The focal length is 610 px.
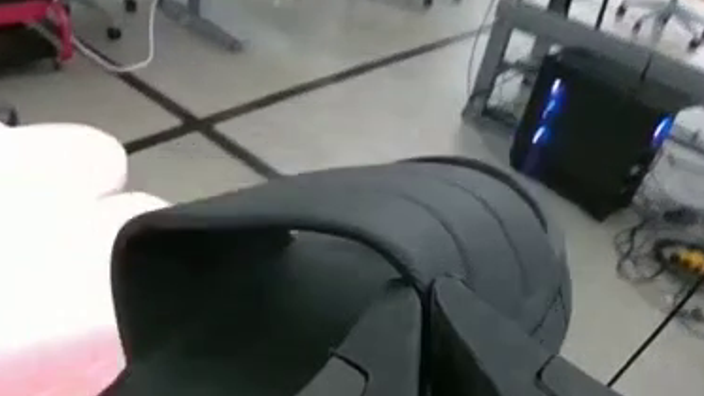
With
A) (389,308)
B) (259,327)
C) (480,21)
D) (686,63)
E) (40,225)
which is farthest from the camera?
(480,21)

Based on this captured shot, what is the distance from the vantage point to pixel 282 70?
279.0 centimetres

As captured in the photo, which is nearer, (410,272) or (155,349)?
(410,272)

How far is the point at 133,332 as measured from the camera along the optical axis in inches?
5.73

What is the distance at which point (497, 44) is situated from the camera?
256.3 cm

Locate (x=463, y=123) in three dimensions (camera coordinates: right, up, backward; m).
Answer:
(0.490, 0.328, -2.682)

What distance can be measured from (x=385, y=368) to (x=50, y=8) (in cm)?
259.9

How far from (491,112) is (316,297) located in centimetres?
267.4

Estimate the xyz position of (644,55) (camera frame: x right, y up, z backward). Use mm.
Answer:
(1032, 503, -2125)

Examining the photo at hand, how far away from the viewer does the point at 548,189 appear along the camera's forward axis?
2.38 meters

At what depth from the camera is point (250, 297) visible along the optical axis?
0.487 ft

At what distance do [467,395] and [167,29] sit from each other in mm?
3123

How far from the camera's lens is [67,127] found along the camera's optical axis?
378 mm

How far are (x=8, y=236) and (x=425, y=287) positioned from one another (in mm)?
225

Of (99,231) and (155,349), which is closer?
(155,349)

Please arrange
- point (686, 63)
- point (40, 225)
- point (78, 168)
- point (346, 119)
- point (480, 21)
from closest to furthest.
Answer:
1. point (40, 225)
2. point (78, 168)
3. point (686, 63)
4. point (346, 119)
5. point (480, 21)

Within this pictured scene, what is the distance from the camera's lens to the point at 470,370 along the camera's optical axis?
0.07 m

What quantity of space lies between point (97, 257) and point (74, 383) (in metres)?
0.06

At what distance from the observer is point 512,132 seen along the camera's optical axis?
2.65m

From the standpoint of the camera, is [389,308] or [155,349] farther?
[155,349]

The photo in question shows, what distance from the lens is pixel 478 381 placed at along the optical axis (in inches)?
2.75

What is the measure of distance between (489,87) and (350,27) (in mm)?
1008

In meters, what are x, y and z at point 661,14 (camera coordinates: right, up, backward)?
(2.153, 1.280, -4.181)
